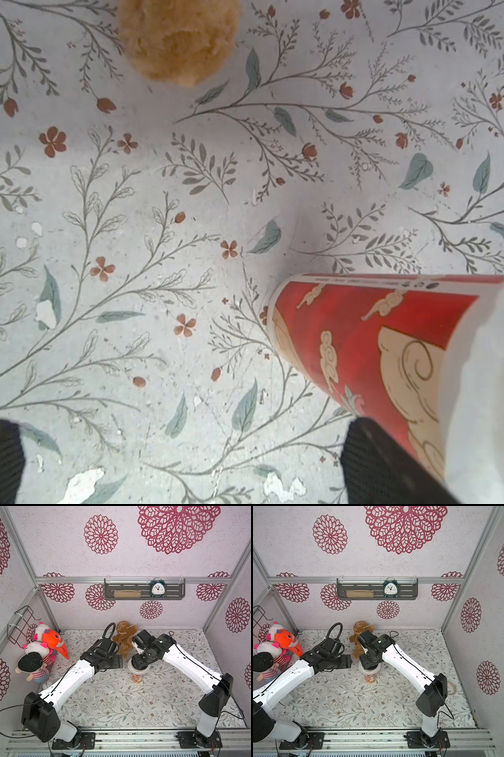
How far back from the lens is the cup at (363, 346) (centimetres)? A rough figure will do. Answer in JSON.
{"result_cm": 18}
Of the spot at (419, 93) and the spot at (352, 378), which one is farther from the camera? Answer in JSON.
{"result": "spot at (419, 93)"}
Can you tell me which is farther away, the spot at (98, 397) or the spot at (431, 161)? Answer in JSON.
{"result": "spot at (431, 161)"}
Is it more than 20 cm from the camera to the spot at (258, 111)? Answer in JSON.
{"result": true}
For the log: distance between the cup at (363, 346) and the spot at (419, 93) (centimetres)? A rough figure will do. Answer in JSON.
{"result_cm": 22}
Say the depth of the spot at (310, 206). Answer in centimetres. A rough figure will do. Answer in JSON.
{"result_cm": 29}
How far is the spot at (98, 397) from the spot at (352, 378) (centimetres)? A rough figure will do. Answer in JSON.
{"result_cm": 15}
